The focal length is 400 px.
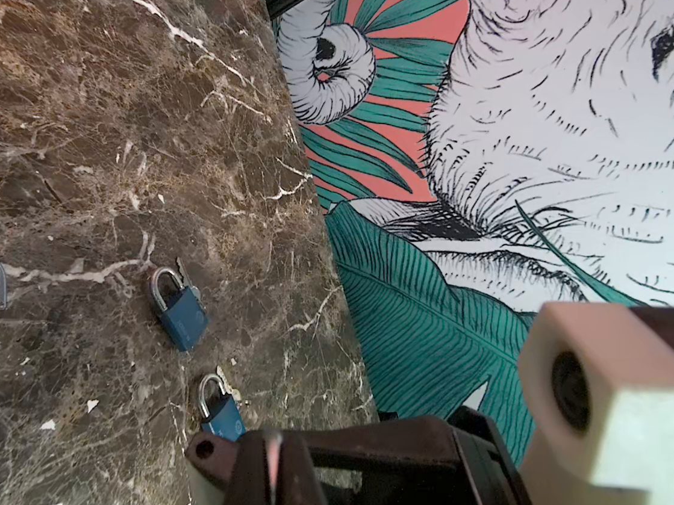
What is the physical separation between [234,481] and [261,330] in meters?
0.361

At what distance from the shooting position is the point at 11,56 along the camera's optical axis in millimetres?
231

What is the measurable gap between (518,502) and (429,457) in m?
0.030

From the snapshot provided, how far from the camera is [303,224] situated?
59.4 cm

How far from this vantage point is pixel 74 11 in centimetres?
28.6

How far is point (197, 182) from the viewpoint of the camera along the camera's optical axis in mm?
385

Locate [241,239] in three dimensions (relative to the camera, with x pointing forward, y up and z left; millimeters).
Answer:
(437, 14, 108)

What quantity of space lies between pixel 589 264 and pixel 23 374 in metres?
0.671

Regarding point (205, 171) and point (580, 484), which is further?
point (205, 171)

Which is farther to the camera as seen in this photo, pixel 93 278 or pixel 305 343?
pixel 305 343

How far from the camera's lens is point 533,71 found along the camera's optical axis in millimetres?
620

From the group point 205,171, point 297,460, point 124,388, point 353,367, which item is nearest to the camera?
point 297,460

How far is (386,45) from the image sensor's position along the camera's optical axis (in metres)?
0.679

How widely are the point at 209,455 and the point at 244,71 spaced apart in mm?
508

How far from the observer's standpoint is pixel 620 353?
104 millimetres

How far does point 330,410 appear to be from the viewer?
53.5cm

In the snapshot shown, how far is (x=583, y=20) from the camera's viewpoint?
593 millimetres

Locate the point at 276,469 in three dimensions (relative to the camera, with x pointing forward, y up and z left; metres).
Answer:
(0.086, -0.042, 0.013)

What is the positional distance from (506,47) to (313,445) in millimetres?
644

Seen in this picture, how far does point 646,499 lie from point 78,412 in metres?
0.262

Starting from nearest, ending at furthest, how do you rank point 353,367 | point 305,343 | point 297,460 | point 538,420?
1. point 297,460
2. point 538,420
3. point 305,343
4. point 353,367

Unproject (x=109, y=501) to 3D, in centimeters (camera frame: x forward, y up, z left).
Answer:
(24.1, -14.4, 14.2)

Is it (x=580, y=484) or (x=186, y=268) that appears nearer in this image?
(x=580, y=484)
